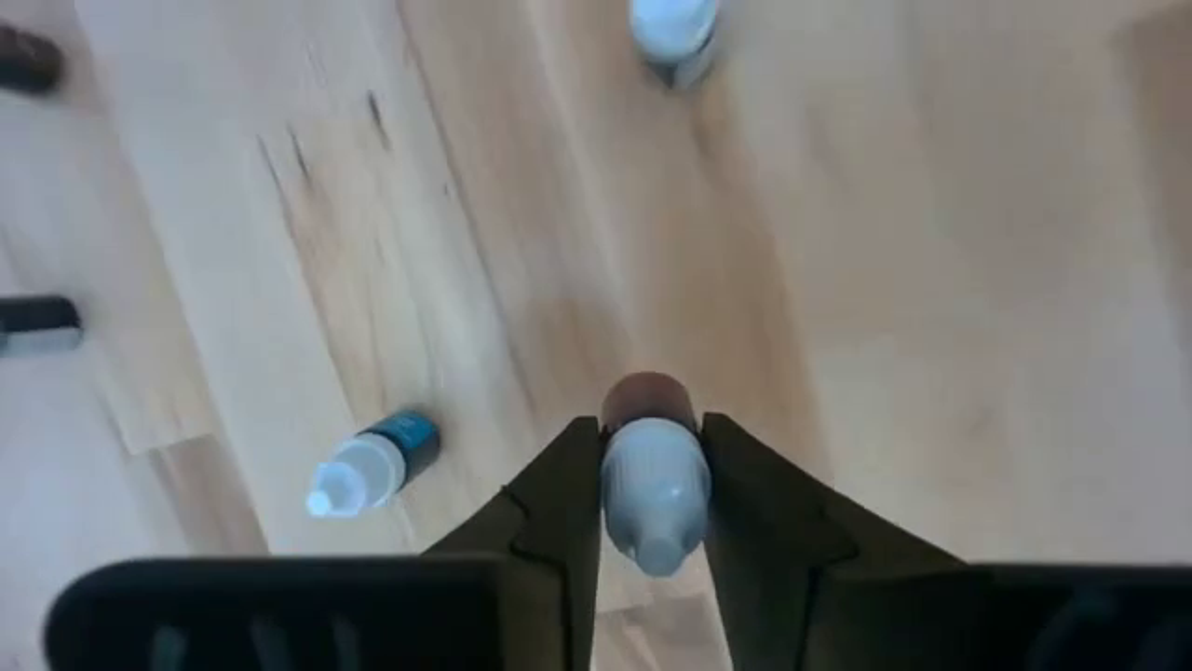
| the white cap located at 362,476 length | 23 mm |
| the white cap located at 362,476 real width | 15 mm |
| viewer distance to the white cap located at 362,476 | 141 mm |
